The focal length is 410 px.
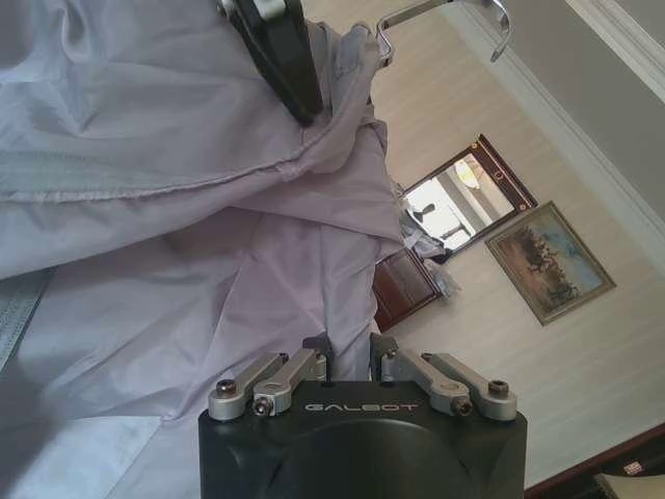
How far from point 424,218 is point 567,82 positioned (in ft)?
4.845

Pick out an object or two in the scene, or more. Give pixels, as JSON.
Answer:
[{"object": "cloth", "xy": [157, 261]}]

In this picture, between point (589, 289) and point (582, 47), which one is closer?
point (582, 47)

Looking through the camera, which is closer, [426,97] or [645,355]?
[645,355]

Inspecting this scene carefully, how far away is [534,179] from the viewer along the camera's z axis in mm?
3369

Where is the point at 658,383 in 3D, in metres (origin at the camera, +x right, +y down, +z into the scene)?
(2.444, 0.967, 2.972)

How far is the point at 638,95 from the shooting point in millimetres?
2466

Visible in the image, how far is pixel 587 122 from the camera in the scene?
3.118 meters

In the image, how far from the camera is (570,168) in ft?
10.806

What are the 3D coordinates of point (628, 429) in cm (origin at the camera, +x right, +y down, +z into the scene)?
(224.0, 132.4, 299.6)

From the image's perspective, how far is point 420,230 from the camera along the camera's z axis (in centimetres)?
318.4

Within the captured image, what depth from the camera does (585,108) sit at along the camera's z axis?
3040 millimetres

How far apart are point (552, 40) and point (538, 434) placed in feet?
9.730

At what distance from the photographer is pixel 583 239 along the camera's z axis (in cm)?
321.6

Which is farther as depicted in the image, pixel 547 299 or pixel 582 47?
pixel 547 299

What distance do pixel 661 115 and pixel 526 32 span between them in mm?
1220

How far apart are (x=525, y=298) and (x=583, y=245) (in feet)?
2.006

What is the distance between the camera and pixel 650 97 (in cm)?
238.3
